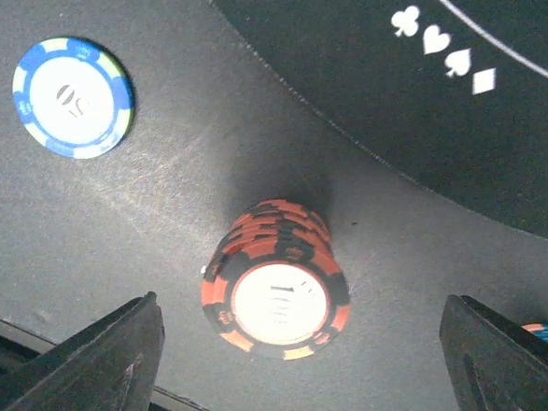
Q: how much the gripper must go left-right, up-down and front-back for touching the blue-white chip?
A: Left by 7.8 cm, up by 4.8 cm and forward by 5.1 cm.
